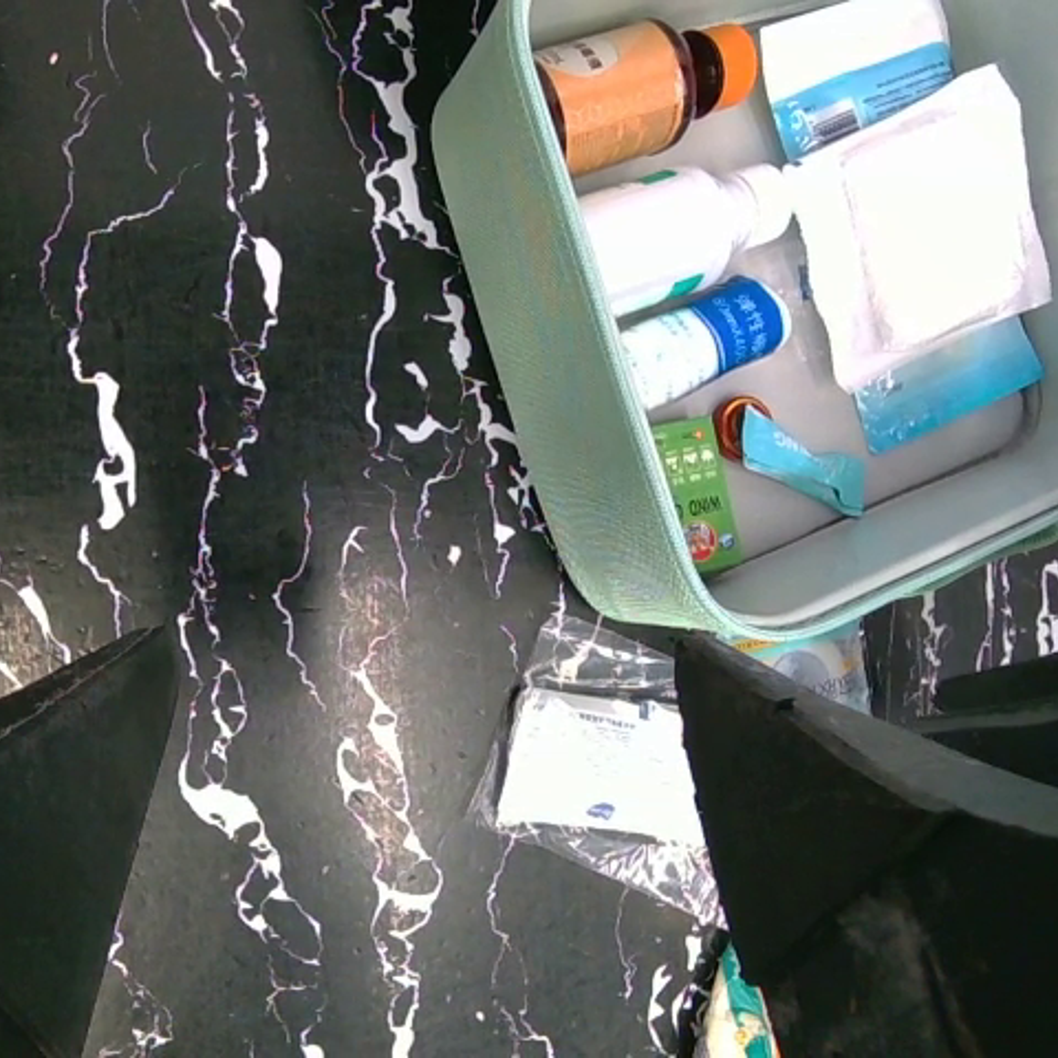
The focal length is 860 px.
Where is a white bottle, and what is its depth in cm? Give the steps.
Location: (671, 230)
Edges: (675, 169), (711, 285)
Size in the image = √((711 − 675)² + (285 − 169)²) = 121 px
Real size ≈ 4.2 cm
Depth = focal length × real size ÷ size in the image = 860 × 4.2 ÷ 121 = 29.9 cm
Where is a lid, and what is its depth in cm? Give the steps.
Location: (768, 186)
Edges: (760, 165), (769, 242)
Size in the image = √((769 − 760)² + (242 − 165)²) = 78 px
Real size ≈ 2.7 cm
Depth = focal length × real size ÷ size in the image = 860 × 2.7 ÷ 78 = 29.8 cm
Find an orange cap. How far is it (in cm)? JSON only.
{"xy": [732, 42], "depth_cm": 30.6}
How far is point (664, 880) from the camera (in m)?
0.343
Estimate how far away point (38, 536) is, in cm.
28.3
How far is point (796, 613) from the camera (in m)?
0.265
